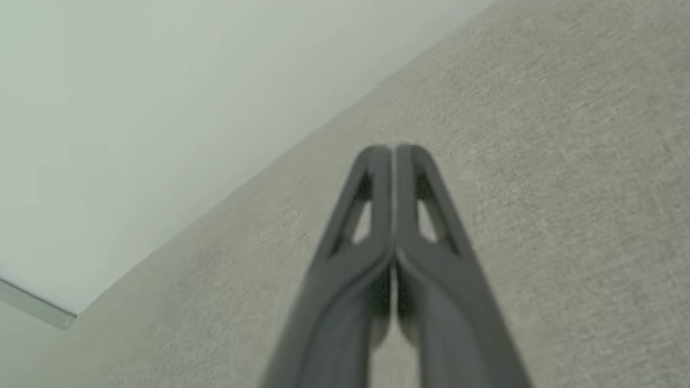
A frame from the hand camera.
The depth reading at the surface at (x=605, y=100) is 10.9 in.
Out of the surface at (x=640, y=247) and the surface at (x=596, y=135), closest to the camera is the surface at (x=640, y=247).
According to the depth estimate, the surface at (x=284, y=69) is 28.3 in from the camera.
